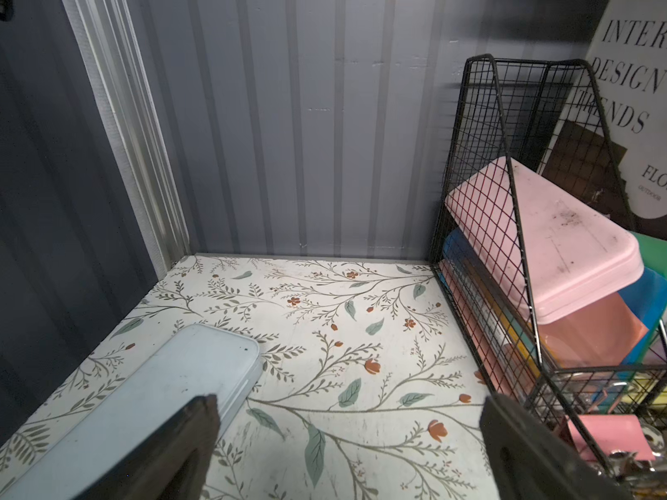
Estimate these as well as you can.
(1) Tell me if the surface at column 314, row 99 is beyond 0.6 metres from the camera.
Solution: No.
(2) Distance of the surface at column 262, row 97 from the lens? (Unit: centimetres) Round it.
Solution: 37 centimetres.
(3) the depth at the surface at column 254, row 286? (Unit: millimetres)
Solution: 380 millimetres.
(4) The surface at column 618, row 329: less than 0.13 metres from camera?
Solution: No.
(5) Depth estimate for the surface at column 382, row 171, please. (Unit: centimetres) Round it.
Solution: 40 centimetres.
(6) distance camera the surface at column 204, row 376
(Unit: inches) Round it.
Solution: 9 inches.
